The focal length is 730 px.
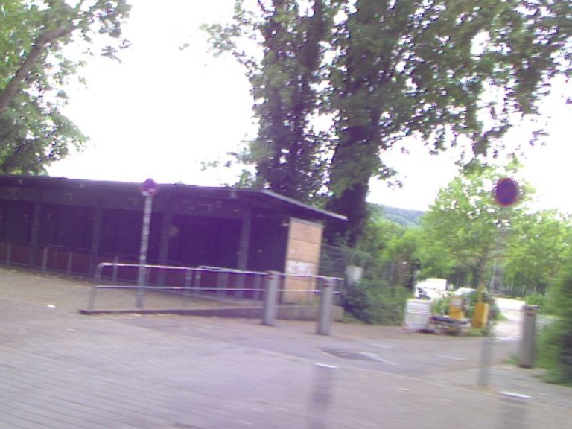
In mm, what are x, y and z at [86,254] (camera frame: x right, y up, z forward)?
(-7515, -1421, 27074)

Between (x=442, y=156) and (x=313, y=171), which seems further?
(x=442, y=156)

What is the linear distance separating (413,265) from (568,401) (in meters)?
25.4

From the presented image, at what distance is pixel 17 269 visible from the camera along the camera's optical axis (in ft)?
83.9

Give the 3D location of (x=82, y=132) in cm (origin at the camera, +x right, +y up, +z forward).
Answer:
(-1169, 451, 4159)

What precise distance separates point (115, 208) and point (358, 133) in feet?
40.9

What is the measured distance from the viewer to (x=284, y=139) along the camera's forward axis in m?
31.1

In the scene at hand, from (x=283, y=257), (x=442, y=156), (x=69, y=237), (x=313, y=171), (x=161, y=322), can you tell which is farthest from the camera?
(x=442, y=156)

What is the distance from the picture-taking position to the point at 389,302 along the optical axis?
29.5 metres

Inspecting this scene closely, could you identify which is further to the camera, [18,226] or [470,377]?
[18,226]

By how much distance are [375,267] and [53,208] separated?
1326 cm

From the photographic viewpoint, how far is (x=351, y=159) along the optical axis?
30415mm

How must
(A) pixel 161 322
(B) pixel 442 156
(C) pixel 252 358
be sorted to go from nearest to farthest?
(C) pixel 252 358 < (A) pixel 161 322 < (B) pixel 442 156

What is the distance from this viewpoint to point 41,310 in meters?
14.0

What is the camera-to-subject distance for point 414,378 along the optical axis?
35.5 ft

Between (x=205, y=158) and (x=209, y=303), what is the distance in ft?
51.7

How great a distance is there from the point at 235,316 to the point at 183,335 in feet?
20.0

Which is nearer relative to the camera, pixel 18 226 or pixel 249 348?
pixel 249 348

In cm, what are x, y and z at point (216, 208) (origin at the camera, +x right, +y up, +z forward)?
(-219, 19, 2291)

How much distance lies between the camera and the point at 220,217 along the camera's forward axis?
898 inches

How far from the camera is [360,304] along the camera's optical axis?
26.7m

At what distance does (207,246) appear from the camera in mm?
24580

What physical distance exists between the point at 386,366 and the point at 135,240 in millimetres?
15802
